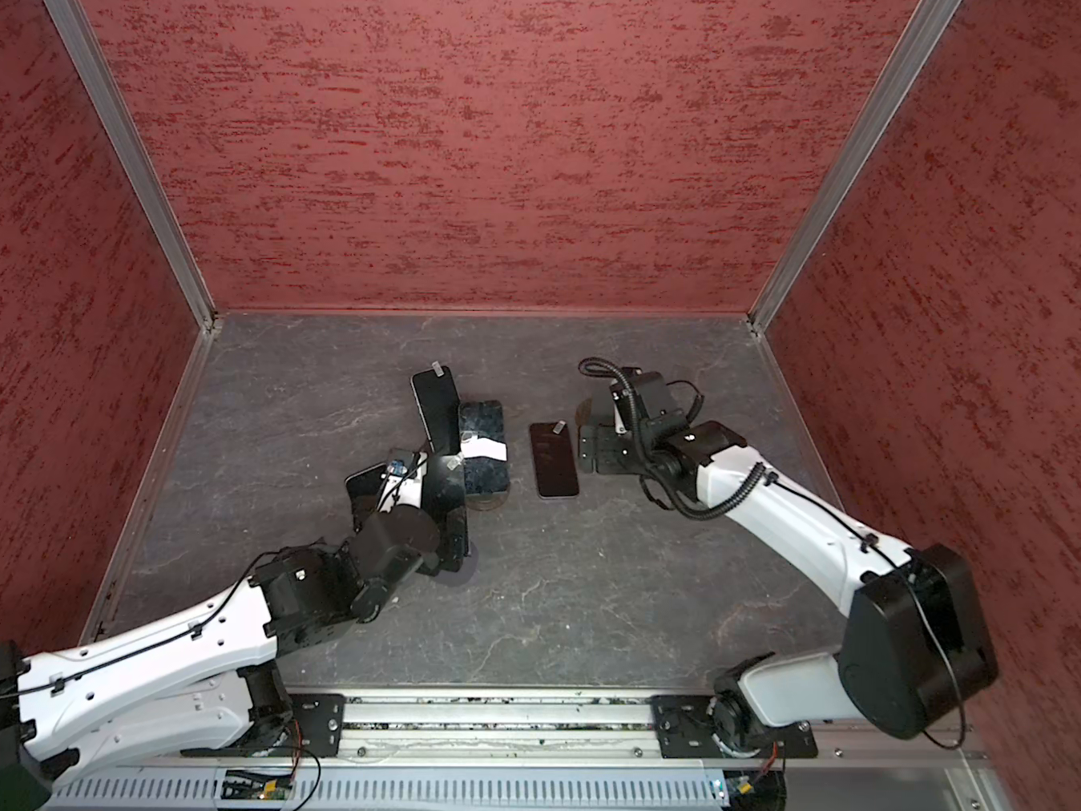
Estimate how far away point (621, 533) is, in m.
0.929
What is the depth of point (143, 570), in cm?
88.7
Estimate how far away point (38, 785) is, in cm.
43.0
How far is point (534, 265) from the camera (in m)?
1.165
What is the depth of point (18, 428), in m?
0.743
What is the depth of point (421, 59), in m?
0.852
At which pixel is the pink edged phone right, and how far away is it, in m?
(554, 449), 1.022 m
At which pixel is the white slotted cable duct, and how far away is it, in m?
(701, 784), 0.721 m
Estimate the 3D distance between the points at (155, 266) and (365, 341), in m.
0.411
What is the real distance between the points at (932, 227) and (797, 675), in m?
0.666
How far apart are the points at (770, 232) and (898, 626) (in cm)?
86.7
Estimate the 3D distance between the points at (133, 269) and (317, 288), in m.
0.343
